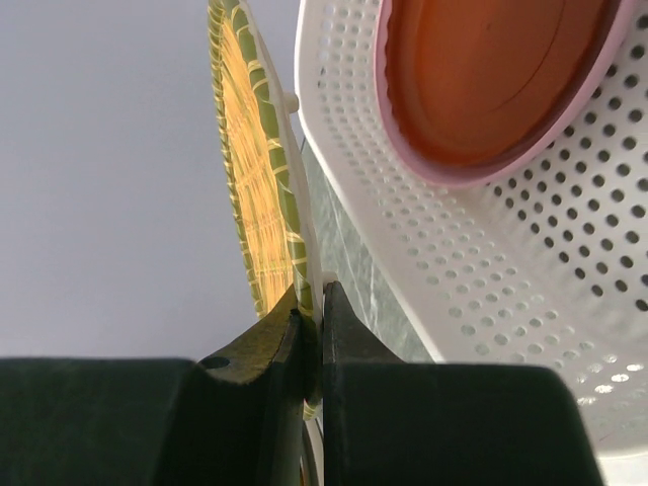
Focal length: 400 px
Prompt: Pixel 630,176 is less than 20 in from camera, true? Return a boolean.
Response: true

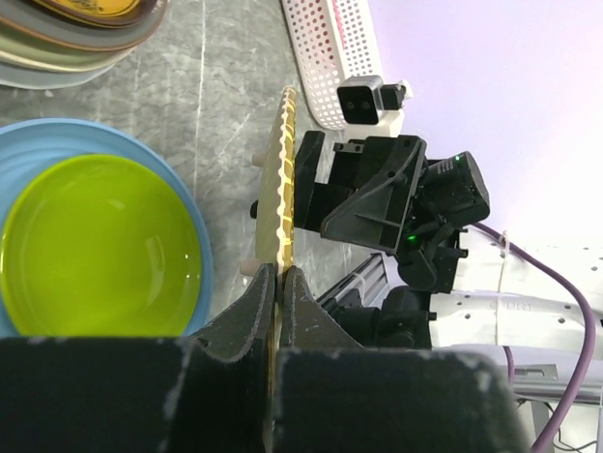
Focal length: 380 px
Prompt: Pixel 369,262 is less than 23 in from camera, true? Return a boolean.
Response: false

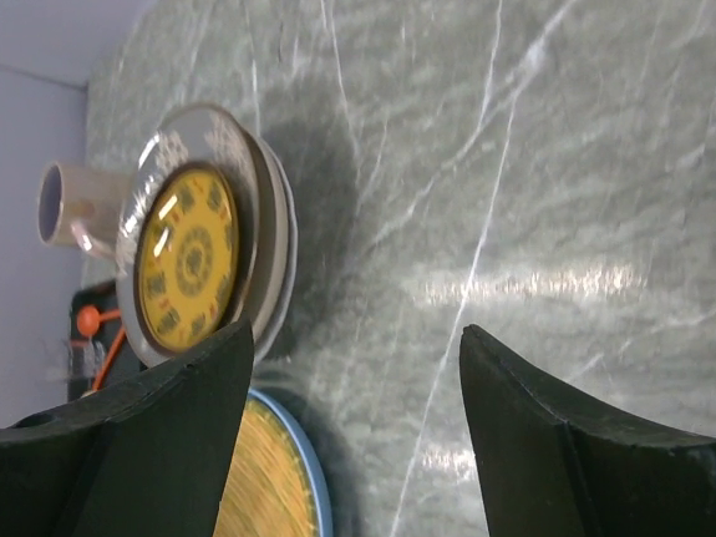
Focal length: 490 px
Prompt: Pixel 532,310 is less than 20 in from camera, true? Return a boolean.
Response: true

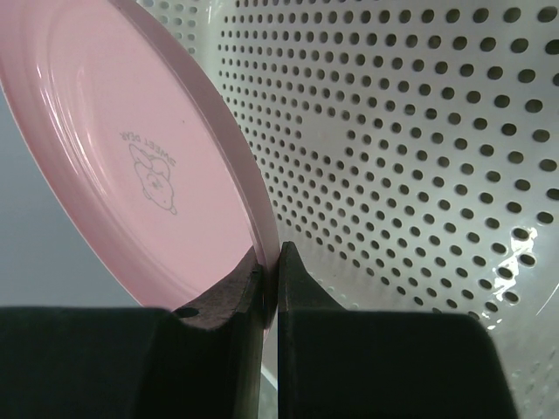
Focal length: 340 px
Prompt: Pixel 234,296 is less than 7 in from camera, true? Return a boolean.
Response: true

